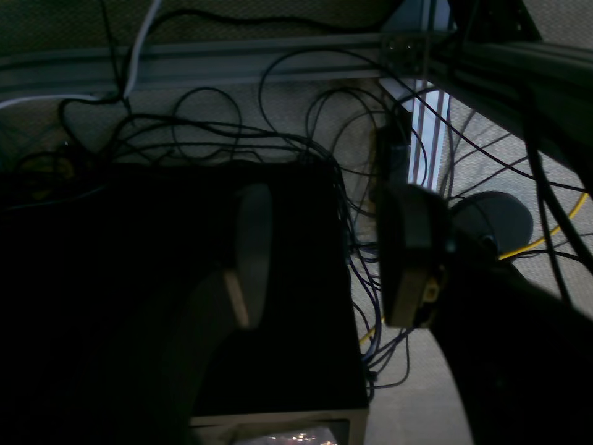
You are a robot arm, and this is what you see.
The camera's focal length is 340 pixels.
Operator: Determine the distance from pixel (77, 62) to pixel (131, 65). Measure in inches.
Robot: 3.5 inches
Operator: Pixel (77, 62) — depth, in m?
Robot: 0.533 meters
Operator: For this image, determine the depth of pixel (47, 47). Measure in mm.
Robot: 552 millimeters
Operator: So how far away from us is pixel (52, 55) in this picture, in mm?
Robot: 531 millimeters
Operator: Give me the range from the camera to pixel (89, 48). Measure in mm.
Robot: 530 millimeters
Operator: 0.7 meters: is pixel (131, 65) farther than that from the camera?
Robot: No
